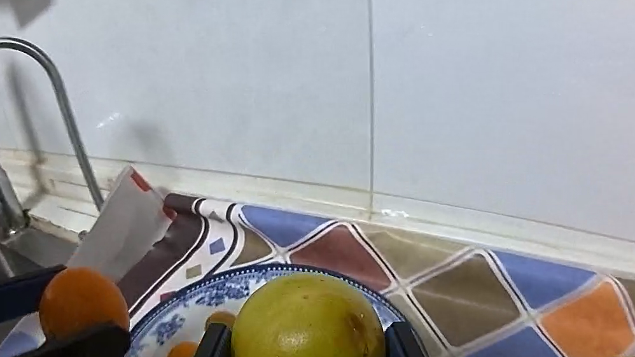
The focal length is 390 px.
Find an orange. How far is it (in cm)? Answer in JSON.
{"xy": [81, 297], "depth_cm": 13.4}
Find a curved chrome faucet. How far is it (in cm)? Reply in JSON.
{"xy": [17, 44], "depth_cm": 21.3}
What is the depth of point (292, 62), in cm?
27.4
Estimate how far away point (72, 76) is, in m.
0.370
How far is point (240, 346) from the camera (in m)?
0.107
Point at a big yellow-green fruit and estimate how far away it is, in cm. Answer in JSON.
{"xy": [307, 337], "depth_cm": 9.9}
